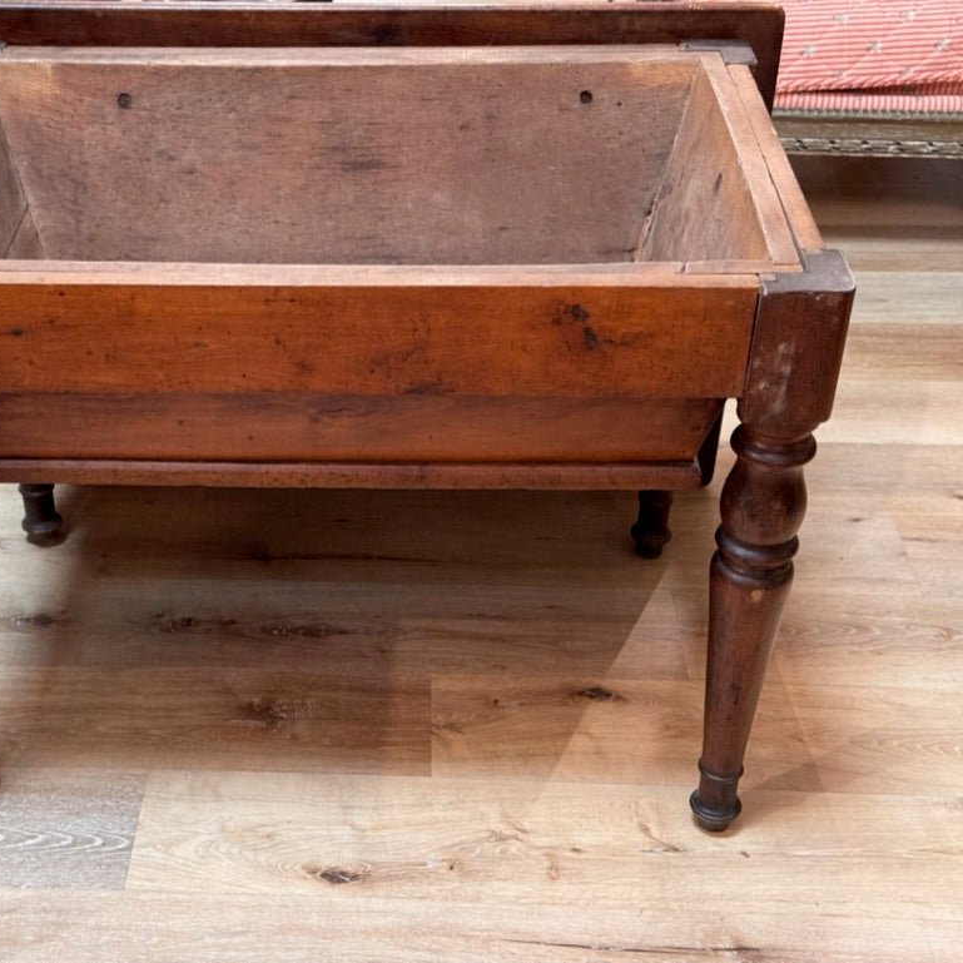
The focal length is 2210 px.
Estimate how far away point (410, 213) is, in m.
2.67
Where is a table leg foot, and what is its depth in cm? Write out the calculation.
Position in the image: (745, 602)
Endpoints: (710, 825), (772, 437)
Size in pixels = √((772 − 710)² + (825 − 437)²) = 393 px
True size ≈ 39.1 cm
Distance from the camera = focal length × true size ÷ size in pixels = 2210 × 39.1 ÷ 393 = 219.9 cm
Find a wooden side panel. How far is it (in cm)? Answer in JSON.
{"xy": [324, 334], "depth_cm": 206.9}
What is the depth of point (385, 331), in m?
2.06
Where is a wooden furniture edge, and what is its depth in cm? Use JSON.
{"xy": [331, 473], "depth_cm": 222.2}
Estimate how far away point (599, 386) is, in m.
2.09
